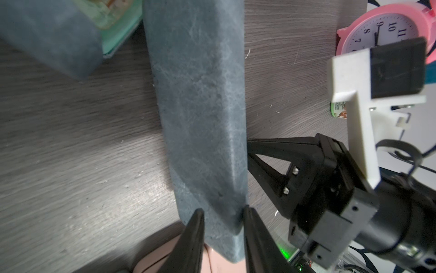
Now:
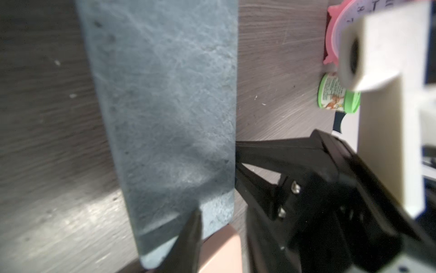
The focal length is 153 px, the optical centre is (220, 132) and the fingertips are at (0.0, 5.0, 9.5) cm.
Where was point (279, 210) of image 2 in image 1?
[284, 189]
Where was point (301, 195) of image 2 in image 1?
[299, 175]
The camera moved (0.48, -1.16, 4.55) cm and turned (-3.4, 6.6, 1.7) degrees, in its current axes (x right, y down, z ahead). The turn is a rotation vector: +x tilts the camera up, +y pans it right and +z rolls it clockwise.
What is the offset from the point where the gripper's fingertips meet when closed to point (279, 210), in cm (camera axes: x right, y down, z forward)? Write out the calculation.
In image 1: (284, 189)
Lens distortion: small
Corrected for the turn = (284, 189) rotated by (3.4, -6.6, -1.7) degrees = (265, 175)
Parallax in y = 175 - 210 = -35 px
Pixels from centre = 175 - 132 = 43 px
Depth = (focal length * move down - pixels from centre * move ahead) / parallax = (153 * (-1.16) - 43 * 4.55) / (-35) = (-177.48 - 195.65) / (-35) = -373.13 / (-35) = 10.7 cm
Right of the camera: about 4.2 cm
Down from the camera: about 5.1 cm
From the fingertips = (right, down, depth) - fingertips = (4.2, 5.1, 10.7) - (0.0, 5.0, 9.5) = (4.2, 0.1, 1.2) cm
Between the fingers? maybe
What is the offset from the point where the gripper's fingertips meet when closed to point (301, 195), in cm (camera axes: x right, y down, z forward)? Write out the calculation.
In image 1: (299, 175)
Lens distortion: small
Corrected for the turn = (299, 175) rotated by (3.4, -6.6, -1.7) degrees = (278, 162)
Parallax in y = 162 - 195 = -33 px
Pixels from centre = 162 - 132 = 30 px
Depth = (focal length * move down - pixels from centre * move ahead) / parallax = (153 * (-1.16) - 30 * 4.55) / (-33) = (-177.48 - 136.5) / (-33) = -313.98 / (-33) = 9.5 cm
Right of the camera: about 5.1 cm
Down from the camera: about 3.7 cm
From the fingertips = (right, down, depth) - fingertips = (5.1, 3.7, 9.5) - (0.0, 5.0, 9.5) = (5.1, -1.3, 0.0) cm
Between the fingers? no
